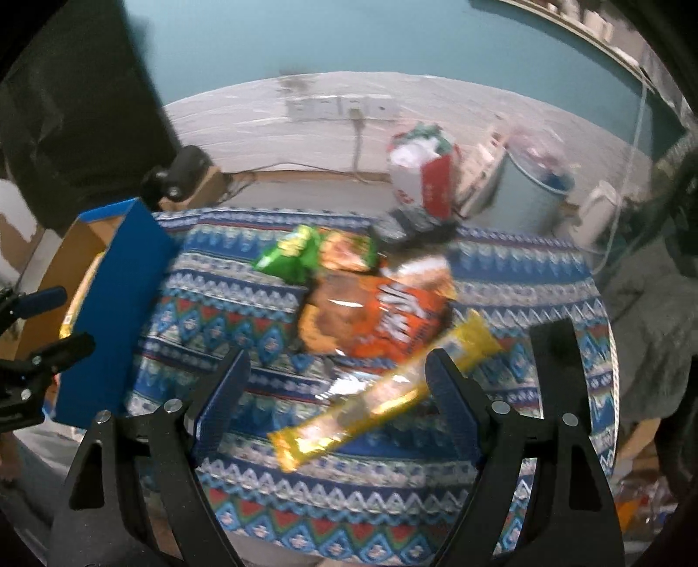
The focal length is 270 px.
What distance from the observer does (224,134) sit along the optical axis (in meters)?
0.832

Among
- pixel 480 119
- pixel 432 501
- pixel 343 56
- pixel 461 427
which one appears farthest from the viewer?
pixel 480 119

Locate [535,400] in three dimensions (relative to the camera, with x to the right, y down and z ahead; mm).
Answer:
(221, 132, 221)

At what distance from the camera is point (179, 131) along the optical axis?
815 mm

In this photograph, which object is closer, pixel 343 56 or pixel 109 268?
pixel 109 268

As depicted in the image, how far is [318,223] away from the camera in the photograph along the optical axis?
1.131 feet

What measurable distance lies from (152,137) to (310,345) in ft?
3.305

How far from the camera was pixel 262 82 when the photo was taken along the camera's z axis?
648mm

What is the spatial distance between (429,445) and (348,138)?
0.868 meters

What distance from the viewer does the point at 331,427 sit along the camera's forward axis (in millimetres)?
201

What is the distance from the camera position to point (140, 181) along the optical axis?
0.735 meters

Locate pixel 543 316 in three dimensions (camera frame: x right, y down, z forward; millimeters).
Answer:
(261, 44, 267)

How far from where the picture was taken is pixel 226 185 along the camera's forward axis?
1.006 metres

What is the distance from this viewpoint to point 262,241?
351 millimetres

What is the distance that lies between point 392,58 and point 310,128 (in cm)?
36.4

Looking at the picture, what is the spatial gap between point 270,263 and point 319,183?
2.490 feet

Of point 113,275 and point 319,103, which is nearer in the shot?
point 113,275
